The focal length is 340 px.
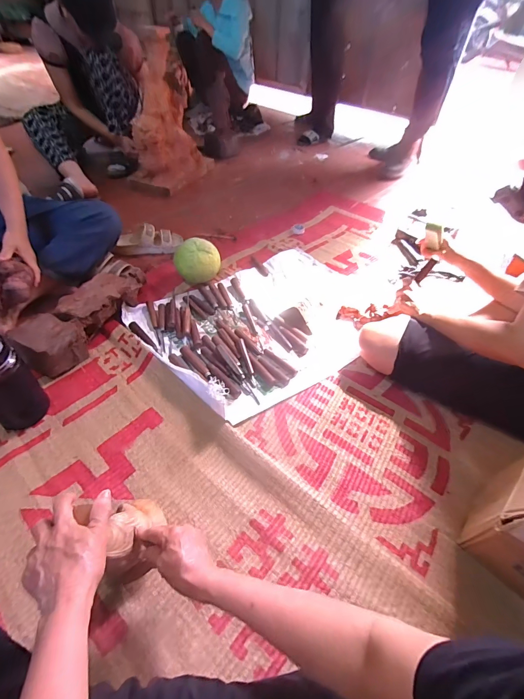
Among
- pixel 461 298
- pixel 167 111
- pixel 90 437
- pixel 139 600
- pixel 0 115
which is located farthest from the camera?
pixel 0 115

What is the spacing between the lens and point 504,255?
1245 millimetres

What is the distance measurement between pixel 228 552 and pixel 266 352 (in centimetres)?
45.7

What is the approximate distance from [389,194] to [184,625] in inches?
69.31

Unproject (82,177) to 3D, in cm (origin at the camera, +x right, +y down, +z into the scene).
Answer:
(-70.0, -67.0, 131.7)

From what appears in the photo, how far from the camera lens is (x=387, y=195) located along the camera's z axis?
1.618 meters

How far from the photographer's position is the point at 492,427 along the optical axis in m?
0.732

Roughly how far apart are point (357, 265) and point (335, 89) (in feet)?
5.016

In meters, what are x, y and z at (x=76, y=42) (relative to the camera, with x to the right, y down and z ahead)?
(-0.689, -1.138, 1.254)

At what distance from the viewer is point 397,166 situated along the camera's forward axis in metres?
1.732

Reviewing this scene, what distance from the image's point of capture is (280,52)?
214.9cm

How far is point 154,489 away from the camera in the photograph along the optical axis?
63.6 cm

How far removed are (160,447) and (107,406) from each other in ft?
0.545

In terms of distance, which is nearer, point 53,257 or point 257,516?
point 257,516

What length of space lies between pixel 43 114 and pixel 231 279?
109.0 centimetres

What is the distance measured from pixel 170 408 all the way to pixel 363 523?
45.6cm

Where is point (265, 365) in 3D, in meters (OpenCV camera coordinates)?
(0.008, 0.040, 0.837)

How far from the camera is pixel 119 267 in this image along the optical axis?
3.415ft

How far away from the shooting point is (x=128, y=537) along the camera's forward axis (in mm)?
485

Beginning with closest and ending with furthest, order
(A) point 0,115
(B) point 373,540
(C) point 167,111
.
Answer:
(B) point 373,540, (C) point 167,111, (A) point 0,115

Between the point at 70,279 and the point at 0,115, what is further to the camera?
the point at 0,115

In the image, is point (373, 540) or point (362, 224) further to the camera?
point (362, 224)

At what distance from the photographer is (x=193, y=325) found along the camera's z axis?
3.024 feet
